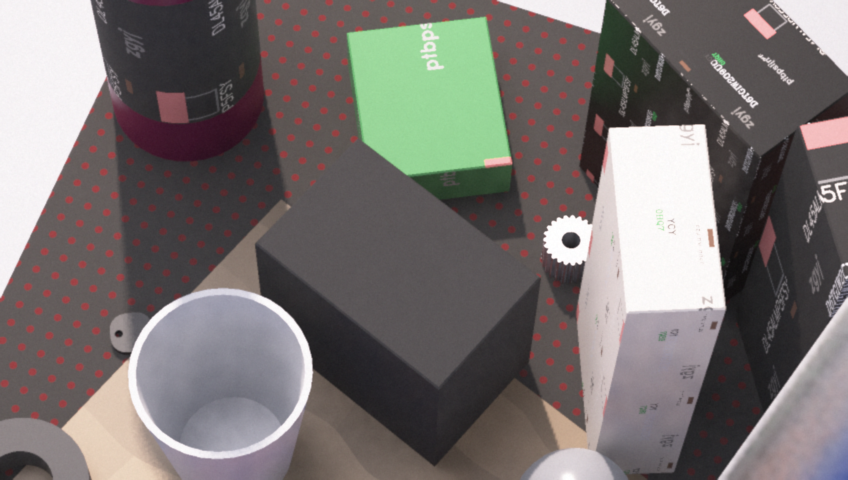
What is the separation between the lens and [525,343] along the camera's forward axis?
112.0cm

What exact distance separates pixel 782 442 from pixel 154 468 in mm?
411

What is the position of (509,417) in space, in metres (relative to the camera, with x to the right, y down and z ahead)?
(0.040, 0.084, 1.140)

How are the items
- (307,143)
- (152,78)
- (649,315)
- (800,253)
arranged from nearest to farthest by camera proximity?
(649,315)
(800,253)
(152,78)
(307,143)

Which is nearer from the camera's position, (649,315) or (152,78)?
(649,315)

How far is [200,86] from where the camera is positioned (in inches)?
44.49

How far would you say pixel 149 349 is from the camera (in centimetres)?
105.8

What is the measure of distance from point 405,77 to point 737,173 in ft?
0.676

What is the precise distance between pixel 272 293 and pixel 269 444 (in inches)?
3.80

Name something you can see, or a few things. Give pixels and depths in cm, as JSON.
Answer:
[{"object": "gear", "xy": [566, 249], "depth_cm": 115.3}]

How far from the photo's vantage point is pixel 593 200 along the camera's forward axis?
118.9 centimetres

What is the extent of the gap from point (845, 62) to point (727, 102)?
107.7cm

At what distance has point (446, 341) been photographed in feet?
3.441

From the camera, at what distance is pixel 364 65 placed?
118.5cm

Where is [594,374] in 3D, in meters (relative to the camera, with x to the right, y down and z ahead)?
(0.077, 0.061, 1.089)

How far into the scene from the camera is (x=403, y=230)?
107.1 centimetres

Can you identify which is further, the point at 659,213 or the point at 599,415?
the point at 599,415

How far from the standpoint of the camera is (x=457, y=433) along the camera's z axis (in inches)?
44.20
